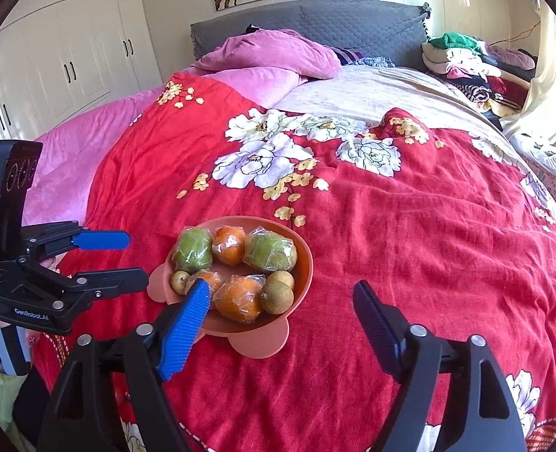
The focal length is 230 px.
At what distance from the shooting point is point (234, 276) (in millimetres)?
191

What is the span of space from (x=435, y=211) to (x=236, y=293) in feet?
0.731

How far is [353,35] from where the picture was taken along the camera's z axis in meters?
1.263

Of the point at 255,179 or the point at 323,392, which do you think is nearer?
the point at 323,392

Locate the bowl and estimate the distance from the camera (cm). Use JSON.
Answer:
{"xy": [261, 340], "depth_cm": 15.7}

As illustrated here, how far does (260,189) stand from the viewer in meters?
0.305

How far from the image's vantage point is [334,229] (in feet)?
0.777

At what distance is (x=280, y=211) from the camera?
0.902 ft

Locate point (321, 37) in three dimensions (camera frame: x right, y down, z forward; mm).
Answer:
(337, -1494, 1354)

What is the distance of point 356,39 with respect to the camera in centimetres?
127.8

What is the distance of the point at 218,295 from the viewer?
0.582 feet

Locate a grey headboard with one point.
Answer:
(321, 17)

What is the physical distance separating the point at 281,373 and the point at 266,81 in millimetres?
700

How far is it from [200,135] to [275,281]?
36.4 centimetres

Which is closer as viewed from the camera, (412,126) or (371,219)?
(371,219)

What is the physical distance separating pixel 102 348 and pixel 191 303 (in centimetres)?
4.7

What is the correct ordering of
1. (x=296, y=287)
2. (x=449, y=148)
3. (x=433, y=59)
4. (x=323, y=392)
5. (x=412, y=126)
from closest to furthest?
(x=323, y=392), (x=296, y=287), (x=449, y=148), (x=412, y=126), (x=433, y=59)

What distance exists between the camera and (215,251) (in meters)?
0.221

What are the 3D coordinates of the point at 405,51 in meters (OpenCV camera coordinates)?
(0.990, -1.352, 1.196)
